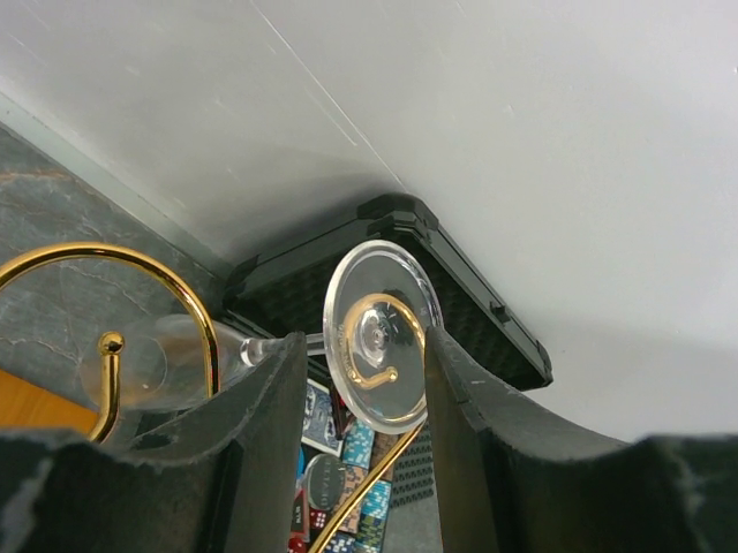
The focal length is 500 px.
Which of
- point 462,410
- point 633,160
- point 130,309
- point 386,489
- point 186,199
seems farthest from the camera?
point 386,489

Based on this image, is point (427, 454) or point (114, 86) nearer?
point (114, 86)

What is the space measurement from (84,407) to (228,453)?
40.5 cm

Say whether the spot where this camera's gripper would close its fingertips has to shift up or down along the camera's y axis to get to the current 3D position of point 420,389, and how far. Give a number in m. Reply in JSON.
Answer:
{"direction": "down", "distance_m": 0.025}

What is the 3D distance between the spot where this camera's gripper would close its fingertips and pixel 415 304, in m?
0.058

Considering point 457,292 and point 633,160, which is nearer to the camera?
point 633,160

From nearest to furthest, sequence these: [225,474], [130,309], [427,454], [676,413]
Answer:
1. [225,474]
2. [130,309]
3. [676,413]
4. [427,454]

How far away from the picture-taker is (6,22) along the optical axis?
0.356 metres

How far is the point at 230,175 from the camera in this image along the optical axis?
1.473 feet

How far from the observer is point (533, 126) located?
342mm

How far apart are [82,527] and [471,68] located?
0.329 metres

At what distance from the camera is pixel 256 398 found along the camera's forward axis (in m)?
0.092

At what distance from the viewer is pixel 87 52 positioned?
364 mm

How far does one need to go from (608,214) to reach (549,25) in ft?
0.565

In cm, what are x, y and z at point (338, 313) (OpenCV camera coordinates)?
(-1.0, 1.3, 17.0)

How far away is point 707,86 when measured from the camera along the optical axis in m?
0.294

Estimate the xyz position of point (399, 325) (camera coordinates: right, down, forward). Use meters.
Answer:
(0.012, 0.019, 0.196)

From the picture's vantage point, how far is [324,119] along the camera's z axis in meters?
0.373

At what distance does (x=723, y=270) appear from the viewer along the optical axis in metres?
0.419

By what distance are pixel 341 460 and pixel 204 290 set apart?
242mm

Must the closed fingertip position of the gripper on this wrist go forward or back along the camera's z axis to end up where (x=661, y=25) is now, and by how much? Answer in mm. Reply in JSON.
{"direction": "forward", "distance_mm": 122}

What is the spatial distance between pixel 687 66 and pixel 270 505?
329 millimetres

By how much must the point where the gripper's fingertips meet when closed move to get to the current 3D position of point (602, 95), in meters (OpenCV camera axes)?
(0.148, -0.134, 0.163)

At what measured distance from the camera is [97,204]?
0.447 metres

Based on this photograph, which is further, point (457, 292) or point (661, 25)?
point (457, 292)

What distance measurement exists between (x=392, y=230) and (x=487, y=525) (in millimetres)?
321

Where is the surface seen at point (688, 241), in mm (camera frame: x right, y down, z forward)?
(262, -29, 402)
